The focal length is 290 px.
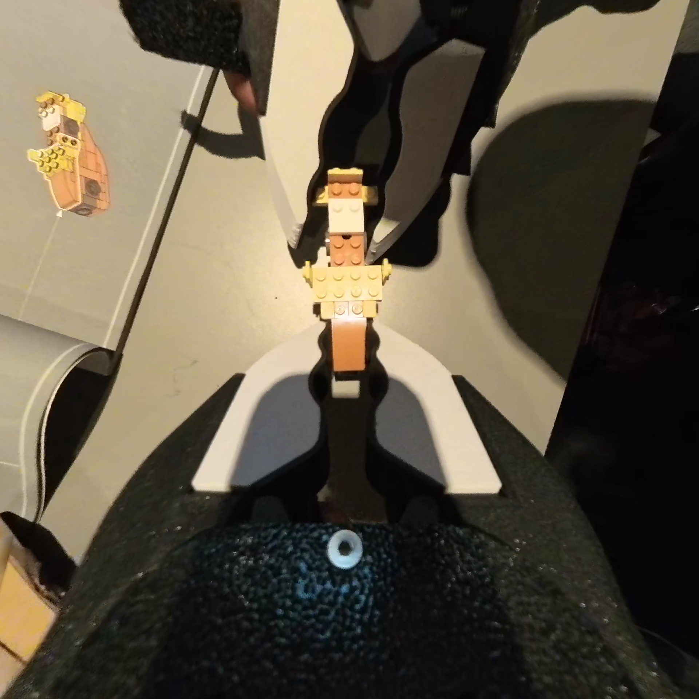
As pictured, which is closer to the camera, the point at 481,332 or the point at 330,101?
the point at 330,101

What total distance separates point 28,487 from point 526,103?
1.196 ft

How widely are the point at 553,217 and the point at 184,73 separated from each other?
23.9 cm

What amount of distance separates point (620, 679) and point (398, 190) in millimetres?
149

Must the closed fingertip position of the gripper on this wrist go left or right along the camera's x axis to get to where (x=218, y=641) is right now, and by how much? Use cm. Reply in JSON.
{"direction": "left", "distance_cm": 1.7}

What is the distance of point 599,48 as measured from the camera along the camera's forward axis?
0.623 feet

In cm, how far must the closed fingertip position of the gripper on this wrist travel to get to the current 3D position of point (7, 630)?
25.2

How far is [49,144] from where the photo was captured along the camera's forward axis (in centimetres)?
16.4

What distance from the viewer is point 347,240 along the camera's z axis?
0.444 ft

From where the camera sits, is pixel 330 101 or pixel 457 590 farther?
pixel 330 101

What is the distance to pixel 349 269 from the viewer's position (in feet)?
0.439

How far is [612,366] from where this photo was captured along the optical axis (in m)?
0.220

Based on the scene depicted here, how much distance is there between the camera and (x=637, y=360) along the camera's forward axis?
0.208 m

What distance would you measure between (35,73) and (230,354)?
19.0cm

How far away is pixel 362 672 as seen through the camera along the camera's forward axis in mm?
37

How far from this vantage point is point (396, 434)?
74 mm

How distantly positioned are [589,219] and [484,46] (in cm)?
13.9

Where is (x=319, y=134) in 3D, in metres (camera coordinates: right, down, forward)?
(-0.012, -0.086, 0.117)

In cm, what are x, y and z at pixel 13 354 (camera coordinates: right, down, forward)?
(-15.5, 0.2, 13.5)

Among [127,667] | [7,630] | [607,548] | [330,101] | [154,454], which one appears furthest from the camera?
[607,548]

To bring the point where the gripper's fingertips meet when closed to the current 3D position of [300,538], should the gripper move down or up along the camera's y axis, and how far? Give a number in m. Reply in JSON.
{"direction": "down", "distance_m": 0.043}

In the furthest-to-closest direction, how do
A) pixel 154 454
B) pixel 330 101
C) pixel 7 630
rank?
pixel 7 630, pixel 330 101, pixel 154 454

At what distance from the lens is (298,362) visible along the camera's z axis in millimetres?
99

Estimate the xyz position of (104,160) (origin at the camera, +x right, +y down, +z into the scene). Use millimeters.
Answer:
(-139, -107, 167)

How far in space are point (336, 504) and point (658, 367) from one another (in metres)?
0.232

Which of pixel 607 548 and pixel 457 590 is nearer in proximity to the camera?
pixel 457 590

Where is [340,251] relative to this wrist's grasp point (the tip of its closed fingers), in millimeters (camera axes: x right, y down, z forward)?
(-3, -35, -7)
